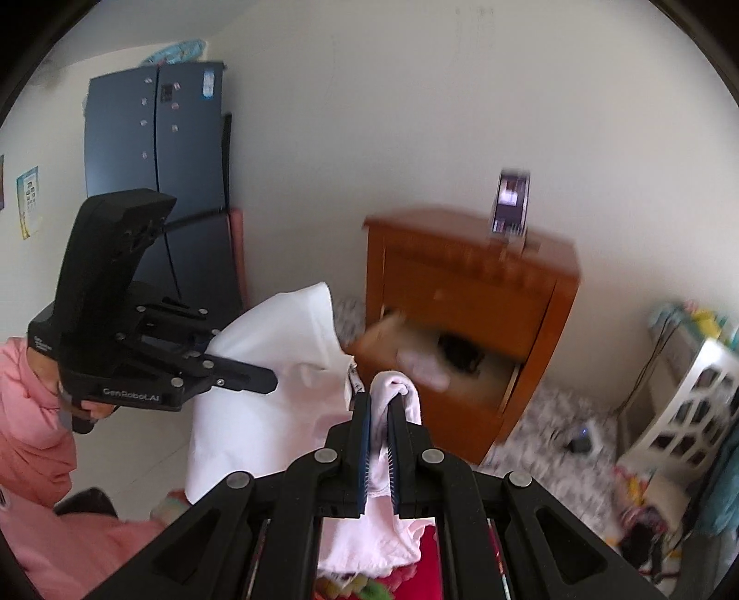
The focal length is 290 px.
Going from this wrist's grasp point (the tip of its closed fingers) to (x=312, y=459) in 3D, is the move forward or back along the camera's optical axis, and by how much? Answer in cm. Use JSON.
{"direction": "back", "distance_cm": 5.9}

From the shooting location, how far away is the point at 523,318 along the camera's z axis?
50.5 centimetres

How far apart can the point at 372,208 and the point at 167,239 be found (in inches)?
43.12

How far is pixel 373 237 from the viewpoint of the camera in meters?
0.632

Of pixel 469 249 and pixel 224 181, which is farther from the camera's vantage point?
pixel 224 181

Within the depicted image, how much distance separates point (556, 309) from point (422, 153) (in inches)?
26.84

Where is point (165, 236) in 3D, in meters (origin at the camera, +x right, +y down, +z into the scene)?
(-1.091, -0.465, 1.143)

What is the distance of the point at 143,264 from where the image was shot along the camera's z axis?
1082mm

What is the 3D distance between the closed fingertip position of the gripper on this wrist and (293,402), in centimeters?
5.0

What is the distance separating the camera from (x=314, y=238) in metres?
1.281

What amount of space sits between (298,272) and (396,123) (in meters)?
0.909

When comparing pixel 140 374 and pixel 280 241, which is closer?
pixel 140 374

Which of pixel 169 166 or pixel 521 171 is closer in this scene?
pixel 521 171

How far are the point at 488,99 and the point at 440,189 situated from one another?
0.363m

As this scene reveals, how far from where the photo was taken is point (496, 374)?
64.9cm

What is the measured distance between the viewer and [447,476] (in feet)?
0.205

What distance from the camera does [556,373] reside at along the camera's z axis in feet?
2.762

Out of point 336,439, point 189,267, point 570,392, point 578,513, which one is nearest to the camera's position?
point 336,439

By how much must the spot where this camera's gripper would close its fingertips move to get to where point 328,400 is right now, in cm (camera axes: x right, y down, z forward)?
(-2.5, 0.4, 1.8)

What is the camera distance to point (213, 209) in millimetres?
1349

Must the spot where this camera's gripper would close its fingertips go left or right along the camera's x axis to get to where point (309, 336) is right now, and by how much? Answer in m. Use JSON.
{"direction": "left", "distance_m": 0.034}

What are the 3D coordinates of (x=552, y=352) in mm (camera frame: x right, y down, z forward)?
(359, 57, 487)

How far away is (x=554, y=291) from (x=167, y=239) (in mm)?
1639

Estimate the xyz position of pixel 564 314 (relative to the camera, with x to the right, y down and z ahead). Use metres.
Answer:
(0.354, -0.019, 0.439)

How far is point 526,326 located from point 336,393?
48.4 centimetres

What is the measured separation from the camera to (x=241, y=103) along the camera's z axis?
3.685 feet

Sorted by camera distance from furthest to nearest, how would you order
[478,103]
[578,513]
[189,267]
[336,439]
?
1. [189,267]
2. [478,103]
3. [578,513]
4. [336,439]
